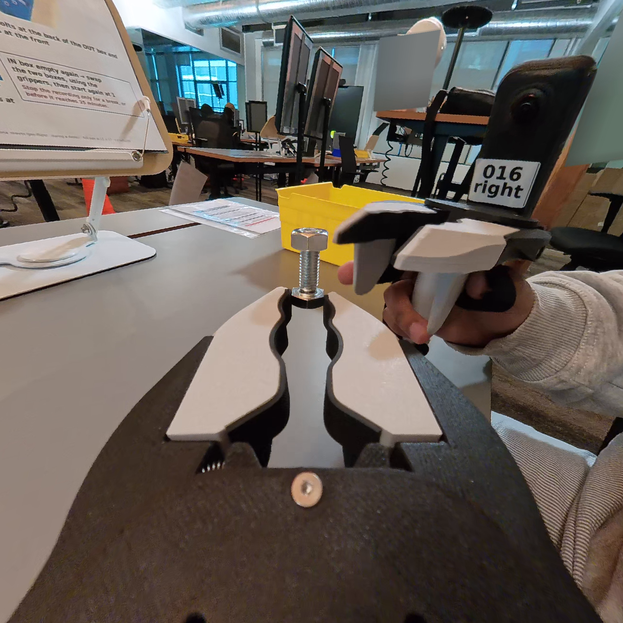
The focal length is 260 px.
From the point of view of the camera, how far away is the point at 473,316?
21.1 cm

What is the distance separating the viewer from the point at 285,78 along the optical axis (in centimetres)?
92.3

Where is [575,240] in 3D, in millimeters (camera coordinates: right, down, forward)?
(1642, -440, 1624)

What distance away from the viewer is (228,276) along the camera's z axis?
0.388 m

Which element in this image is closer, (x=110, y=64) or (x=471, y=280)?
(x=471, y=280)

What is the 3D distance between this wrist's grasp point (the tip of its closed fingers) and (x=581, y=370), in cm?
25.0

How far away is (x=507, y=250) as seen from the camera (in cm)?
12.5

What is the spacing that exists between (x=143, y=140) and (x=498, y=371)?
1.647 metres

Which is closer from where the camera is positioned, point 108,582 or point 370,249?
point 108,582

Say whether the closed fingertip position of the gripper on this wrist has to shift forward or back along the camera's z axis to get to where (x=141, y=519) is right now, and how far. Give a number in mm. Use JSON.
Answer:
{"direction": "back", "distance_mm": 98}

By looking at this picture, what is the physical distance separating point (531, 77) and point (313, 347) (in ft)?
0.806

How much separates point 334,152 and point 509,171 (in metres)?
4.476

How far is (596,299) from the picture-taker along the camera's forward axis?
0.724ft

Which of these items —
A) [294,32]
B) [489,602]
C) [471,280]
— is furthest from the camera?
[294,32]

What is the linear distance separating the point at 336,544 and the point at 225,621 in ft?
0.059

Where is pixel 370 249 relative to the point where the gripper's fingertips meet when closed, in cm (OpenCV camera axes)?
(3.8, -2.9, 1.8)

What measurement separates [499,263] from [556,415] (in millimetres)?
1498

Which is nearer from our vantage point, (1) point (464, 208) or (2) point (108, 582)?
(2) point (108, 582)

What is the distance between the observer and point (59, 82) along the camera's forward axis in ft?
0.923

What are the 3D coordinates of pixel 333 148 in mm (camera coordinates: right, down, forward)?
(345, -2533, 4061)

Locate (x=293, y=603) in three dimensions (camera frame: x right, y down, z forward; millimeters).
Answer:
(-3, 42, 38)

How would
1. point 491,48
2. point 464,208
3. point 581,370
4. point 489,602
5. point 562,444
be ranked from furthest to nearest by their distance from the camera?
point 491,48, point 562,444, point 581,370, point 464,208, point 489,602

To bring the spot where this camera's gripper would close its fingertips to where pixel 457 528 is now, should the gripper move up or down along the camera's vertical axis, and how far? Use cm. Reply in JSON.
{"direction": "down", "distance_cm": 4.7}

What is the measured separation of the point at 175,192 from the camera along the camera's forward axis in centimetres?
237.3

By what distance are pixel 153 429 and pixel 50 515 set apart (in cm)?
14.8

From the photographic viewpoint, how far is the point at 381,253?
171 millimetres

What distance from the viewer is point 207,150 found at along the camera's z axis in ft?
7.318
